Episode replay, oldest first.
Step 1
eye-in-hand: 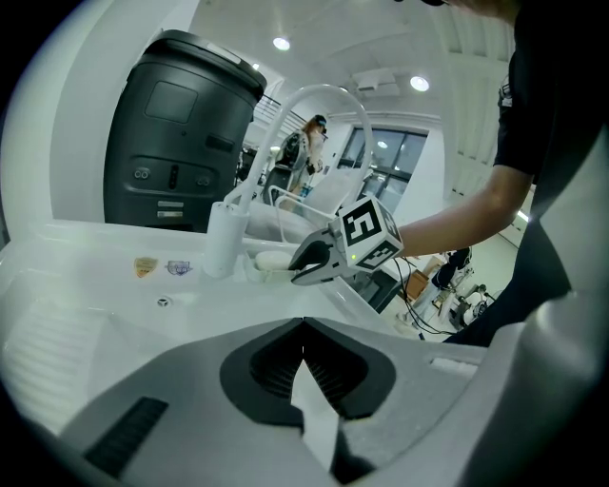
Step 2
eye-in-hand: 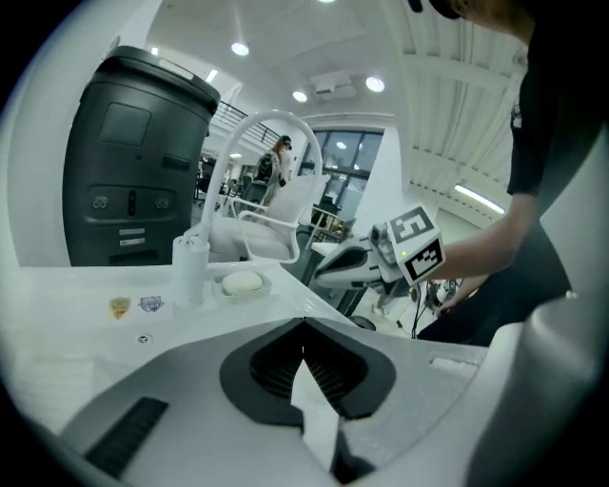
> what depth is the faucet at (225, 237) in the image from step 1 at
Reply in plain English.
The depth is 19 centimetres.
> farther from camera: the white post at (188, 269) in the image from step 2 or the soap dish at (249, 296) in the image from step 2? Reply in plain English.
That's the soap dish.
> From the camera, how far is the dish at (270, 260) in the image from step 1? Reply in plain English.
It's roughly 28 centimetres from the lens.
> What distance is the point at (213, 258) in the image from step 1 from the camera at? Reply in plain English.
It's 20 centimetres away.
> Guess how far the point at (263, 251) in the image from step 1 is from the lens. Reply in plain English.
It's roughly 32 centimetres from the lens.
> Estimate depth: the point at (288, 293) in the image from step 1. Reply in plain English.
Approximately 27 centimetres.
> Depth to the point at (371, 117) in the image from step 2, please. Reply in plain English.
About 369 centimetres from the camera.
